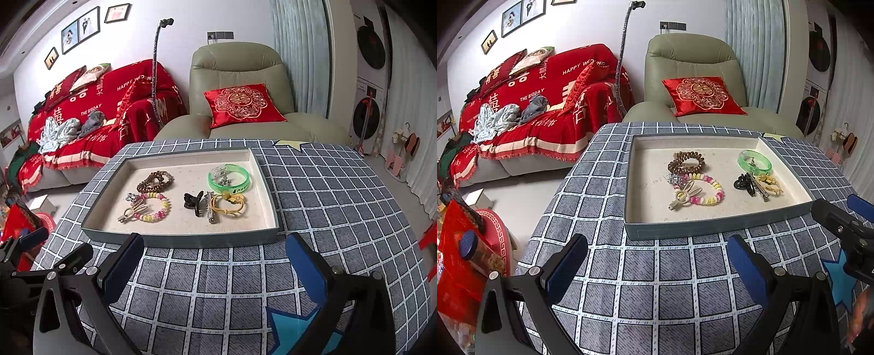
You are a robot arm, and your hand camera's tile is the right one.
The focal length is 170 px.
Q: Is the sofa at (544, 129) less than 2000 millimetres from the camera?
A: Yep
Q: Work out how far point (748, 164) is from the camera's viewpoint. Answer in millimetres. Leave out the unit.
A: 297
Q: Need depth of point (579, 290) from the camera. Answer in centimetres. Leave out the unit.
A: 14.3
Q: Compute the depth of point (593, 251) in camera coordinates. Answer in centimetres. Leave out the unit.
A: 18.0
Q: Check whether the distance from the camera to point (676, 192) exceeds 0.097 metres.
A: Yep
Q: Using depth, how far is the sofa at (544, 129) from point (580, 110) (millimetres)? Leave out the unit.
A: 305
